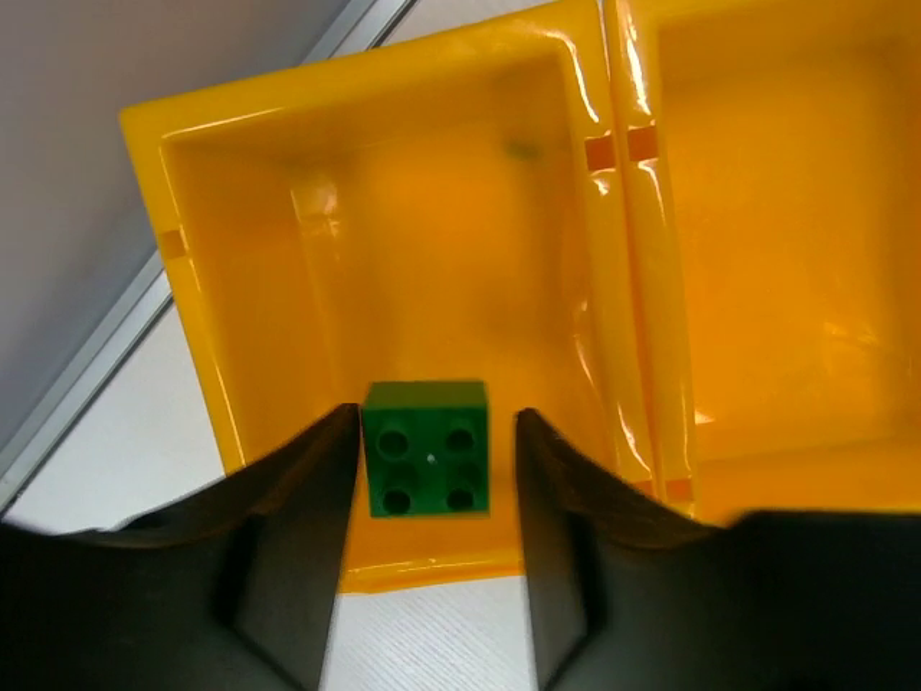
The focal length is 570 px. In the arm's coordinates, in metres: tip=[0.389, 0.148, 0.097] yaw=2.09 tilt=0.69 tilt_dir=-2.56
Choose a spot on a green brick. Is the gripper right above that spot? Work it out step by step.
Green brick: at (423, 428)
Where the gripper would land: (434, 418)
Error right in the image ≈ -0.001 m
Error up in the image ≈ 0.003 m
Image right, in the arm's axes = (cos(yaw), sin(yaw)) = (cos(2.09), sin(2.09)) = (-0.496, 0.868)
Image up, in the arm's axes = (-sin(yaw), cos(yaw)) = (-0.868, -0.496)
Move = error right * image right + error up * image up = -0.001 * (-0.496, 0.868) + 0.003 * (-0.868, -0.496) = (-0.002, -0.002) m
Goal = tip + move = (0.389, 0.148) + (-0.002, -0.002) = (0.387, 0.146) m
Distance to move = sqrt((-0.002)^2 + (-0.002)^2) = 0.003 m
Lined up (within 0.02 m)? 0.003 < 0.02, so yes
